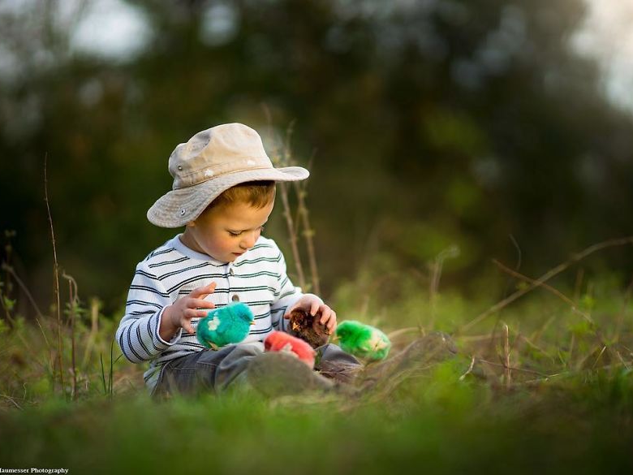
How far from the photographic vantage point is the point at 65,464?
181 cm

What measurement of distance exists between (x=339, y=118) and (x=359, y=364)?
8799 mm

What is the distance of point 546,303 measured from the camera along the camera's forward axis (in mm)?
7029

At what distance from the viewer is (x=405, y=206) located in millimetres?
11293

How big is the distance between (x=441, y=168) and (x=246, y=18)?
3.68 meters

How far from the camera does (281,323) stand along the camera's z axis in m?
3.08

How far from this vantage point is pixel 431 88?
463 inches

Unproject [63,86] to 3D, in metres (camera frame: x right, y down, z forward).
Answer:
(-3.14, -1.87, 9.56)

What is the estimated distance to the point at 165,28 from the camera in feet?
35.5

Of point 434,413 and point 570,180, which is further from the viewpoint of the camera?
point 570,180

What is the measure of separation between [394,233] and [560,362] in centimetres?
761

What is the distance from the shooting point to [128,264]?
372 inches

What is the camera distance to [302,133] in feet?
36.4

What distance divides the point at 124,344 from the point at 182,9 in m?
9.28

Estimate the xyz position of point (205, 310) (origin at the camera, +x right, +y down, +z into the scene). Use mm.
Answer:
(-381, 251, 2644)

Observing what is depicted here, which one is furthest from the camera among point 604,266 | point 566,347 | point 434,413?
point 604,266

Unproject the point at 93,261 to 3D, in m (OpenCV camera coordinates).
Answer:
(-2.71, 0.30, 9.35)

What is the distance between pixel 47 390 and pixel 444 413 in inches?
71.6

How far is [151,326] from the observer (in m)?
2.68

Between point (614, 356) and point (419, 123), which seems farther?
point (419, 123)

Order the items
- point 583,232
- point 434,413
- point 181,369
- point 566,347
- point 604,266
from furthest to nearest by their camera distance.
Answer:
point 583,232
point 604,266
point 566,347
point 181,369
point 434,413

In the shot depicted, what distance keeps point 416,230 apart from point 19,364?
7893 mm
